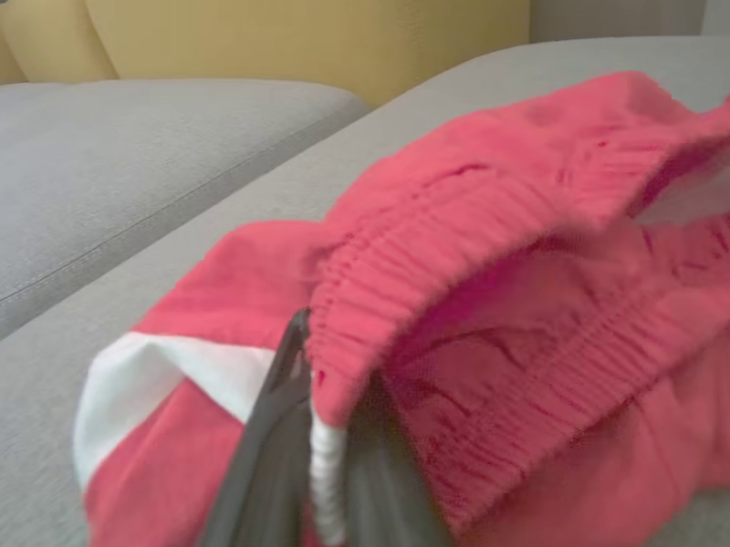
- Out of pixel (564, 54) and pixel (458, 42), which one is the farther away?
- Pixel (458, 42).
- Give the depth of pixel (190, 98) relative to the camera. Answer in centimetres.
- 65.9 cm.
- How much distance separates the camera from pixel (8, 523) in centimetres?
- 12.6 cm.
